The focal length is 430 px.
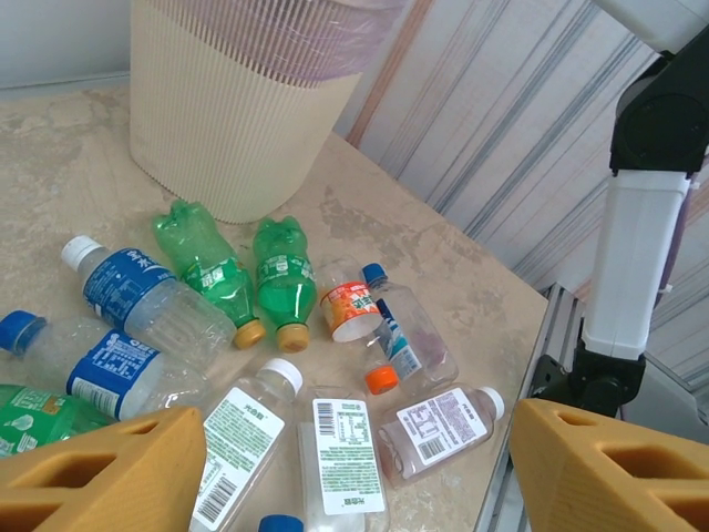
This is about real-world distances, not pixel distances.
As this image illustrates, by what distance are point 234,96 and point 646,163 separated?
1.204 ft

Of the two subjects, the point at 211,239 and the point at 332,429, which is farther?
the point at 211,239

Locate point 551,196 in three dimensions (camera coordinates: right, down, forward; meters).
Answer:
(0.342, -0.113, 0.731)

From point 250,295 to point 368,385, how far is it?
0.147m

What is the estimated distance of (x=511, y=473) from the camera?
466mm

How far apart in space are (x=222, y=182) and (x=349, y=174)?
11.46 inches

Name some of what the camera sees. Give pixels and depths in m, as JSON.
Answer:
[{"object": "cream bin", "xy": [238, 111], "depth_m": 0.420}]

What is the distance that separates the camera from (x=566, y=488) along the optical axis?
7.0 cm

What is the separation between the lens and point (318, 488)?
33.3 cm

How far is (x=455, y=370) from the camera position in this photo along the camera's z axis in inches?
18.27

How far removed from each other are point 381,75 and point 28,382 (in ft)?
2.323

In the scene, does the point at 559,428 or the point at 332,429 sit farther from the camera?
the point at 332,429

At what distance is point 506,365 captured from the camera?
22.89 inches

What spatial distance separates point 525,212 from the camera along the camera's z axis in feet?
2.506

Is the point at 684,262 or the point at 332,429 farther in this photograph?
the point at 684,262

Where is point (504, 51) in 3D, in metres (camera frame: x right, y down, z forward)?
(0.244, -0.334, 0.676)

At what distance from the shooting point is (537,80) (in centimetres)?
67.0

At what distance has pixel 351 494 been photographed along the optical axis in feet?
1.105
